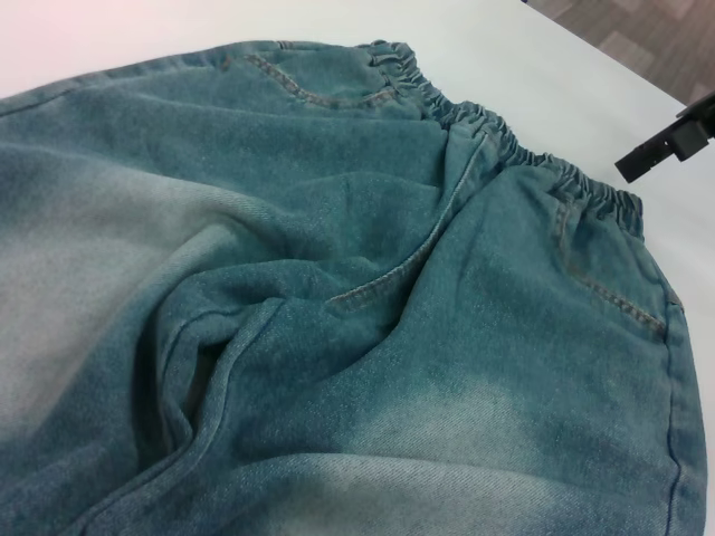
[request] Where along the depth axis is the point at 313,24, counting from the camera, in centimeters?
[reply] About 52.4 cm.
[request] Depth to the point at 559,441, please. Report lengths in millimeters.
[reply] 309 mm from the camera.
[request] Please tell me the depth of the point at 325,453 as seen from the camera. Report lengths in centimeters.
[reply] Its depth is about 24.7 cm.
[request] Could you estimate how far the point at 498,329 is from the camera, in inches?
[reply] Estimated at 13.5 in.
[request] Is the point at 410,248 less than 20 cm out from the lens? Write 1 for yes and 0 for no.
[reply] 0
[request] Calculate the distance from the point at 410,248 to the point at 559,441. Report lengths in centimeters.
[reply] Straight line: 11.5 cm.
